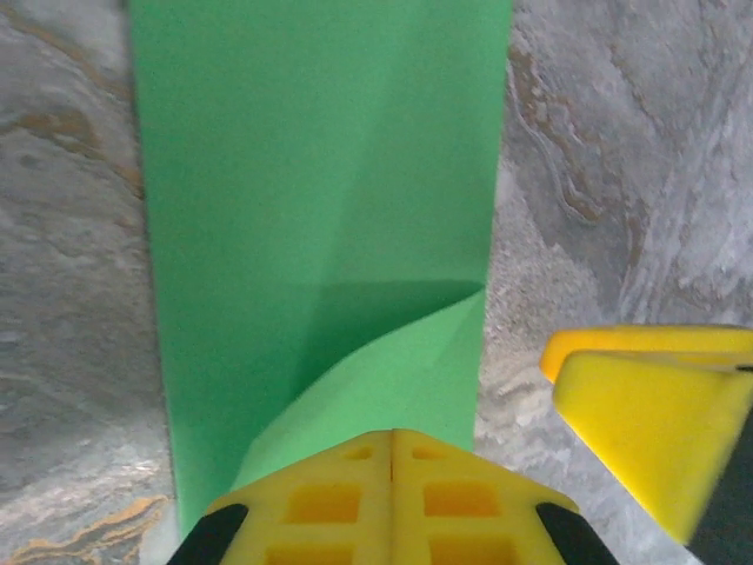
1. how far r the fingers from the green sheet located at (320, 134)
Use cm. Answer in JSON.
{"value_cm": 7.2}
